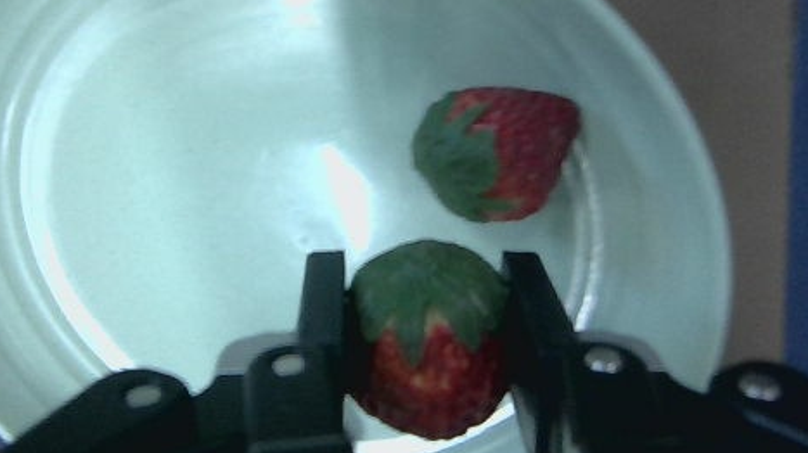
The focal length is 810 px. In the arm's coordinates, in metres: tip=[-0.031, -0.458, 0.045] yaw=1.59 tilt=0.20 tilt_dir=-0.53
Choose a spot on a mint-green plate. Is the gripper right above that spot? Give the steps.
Mint-green plate: at (165, 94)
Where the gripper would land: (426, 303)
Offset right in the image: about -0.068 m
Offset up in the image: about 0.025 m
Image right, in the arm's axes = (cos(yaw), sin(yaw)) = (cos(1.59), sin(1.59)) = (-0.019, 1.000)
Image up, in the arm's axes = (-sin(yaw), cos(yaw)) = (-1.000, -0.019)
Move = offset right * image right + offset up * image up = -0.068 * (-0.019, 1.000) + 0.025 * (-1.000, -0.019) = (-0.024, -0.068) m
New position = tip + move = (-0.031, -0.458) + (-0.024, -0.068) = (-0.055, -0.526) m
Length of the move = sqrt((-0.024)^2 + (-0.068)^2) = 0.072 m
Lined up (within 0.02 m)? 0.072 >= 0.02, so no
